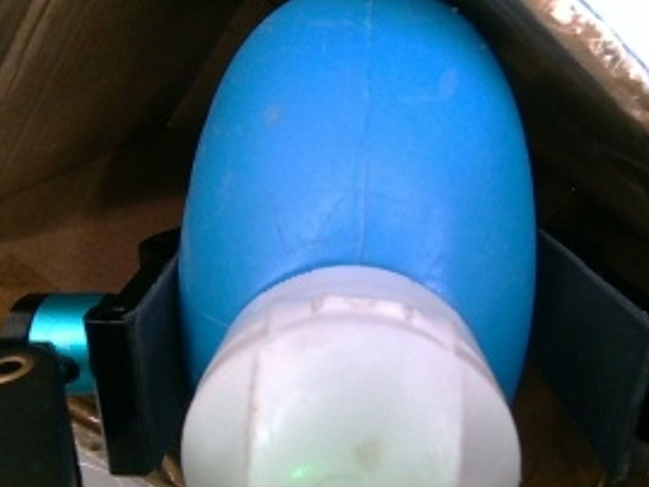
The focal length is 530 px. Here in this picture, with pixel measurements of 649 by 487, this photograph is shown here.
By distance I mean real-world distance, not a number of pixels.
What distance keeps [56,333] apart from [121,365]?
0.011 metres

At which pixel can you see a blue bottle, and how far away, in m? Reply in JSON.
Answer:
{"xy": [363, 179], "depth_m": 0.074}

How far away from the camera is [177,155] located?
0.702 ft

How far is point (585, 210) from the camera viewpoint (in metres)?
0.191

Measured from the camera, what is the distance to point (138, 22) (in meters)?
0.126

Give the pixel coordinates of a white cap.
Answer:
(351, 432)

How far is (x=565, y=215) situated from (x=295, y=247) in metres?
0.155

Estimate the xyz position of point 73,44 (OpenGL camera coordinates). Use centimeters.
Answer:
(-4.8, 3.8, -10.0)

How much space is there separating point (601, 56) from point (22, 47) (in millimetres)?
83

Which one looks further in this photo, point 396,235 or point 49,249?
point 49,249

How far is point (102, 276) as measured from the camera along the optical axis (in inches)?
4.84

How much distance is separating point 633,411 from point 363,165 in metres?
0.052

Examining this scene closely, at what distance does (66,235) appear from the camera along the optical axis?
124 millimetres

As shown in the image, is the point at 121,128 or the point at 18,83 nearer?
the point at 18,83

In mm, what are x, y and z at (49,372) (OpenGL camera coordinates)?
(-34, -16, -64)

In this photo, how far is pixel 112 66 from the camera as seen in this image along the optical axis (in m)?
0.128

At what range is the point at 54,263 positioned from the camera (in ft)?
0.373

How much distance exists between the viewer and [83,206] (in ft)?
0.455

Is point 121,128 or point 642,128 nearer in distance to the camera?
point 642,128
